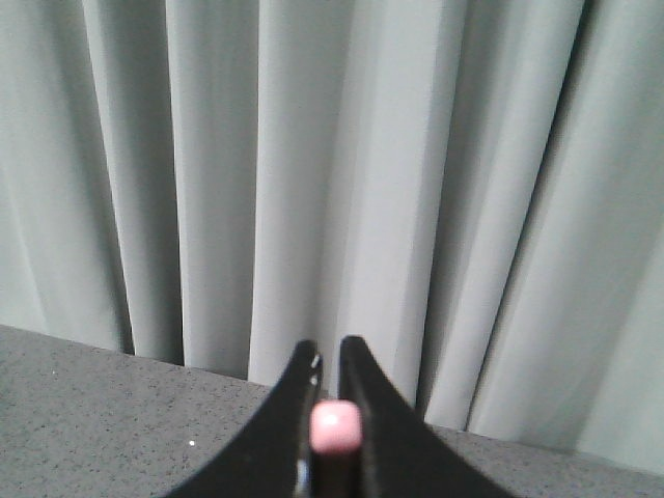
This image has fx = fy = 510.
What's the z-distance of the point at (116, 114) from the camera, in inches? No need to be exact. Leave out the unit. 19
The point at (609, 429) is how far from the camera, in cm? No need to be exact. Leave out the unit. 52
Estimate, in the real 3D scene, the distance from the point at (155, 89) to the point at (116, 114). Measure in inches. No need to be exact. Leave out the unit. 2
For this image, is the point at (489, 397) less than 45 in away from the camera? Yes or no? Yes.
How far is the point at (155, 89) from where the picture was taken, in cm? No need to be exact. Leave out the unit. 51
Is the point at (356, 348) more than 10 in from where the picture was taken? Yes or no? No.
